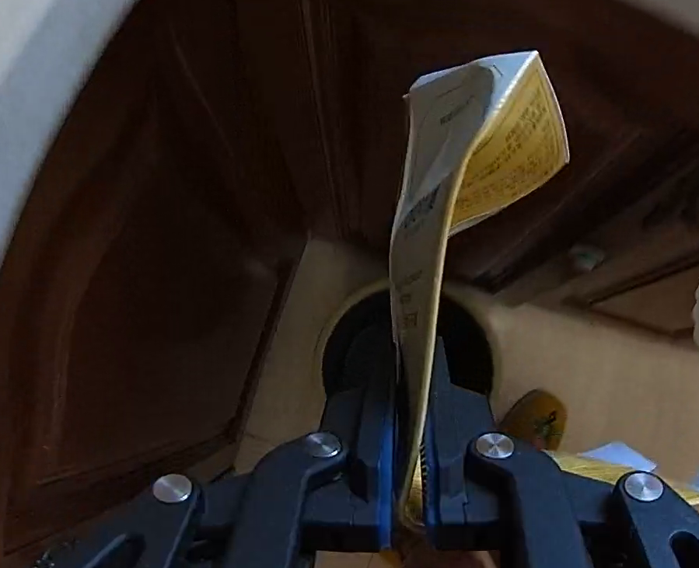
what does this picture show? a black two-fingered gripper is holding a crumpled yellow and white printed packet or sheet above a round dark opening on the floor, next to brown wooden panels.
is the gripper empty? no, it's holding something.
Which one's further back, the point @ <12, 95> or the spot at <270, 417>? spot at <270, 417>
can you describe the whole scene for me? a black gripper with silver screws pinches a thin, bent piece of yellow and white printed packaging or paper. below it there's a round container with a dark inside on a light tan floor, with dark brown wooden panels around it. the tip of a brownish-yellow shoe or slipper is near the container, and there's some yellow and white material in the lower right.
Range to the spot at <57, 341> in cm? Number only. 24.3
How far from the camera would you say the spot at <677, 437> is in cm? Number only. 75.4
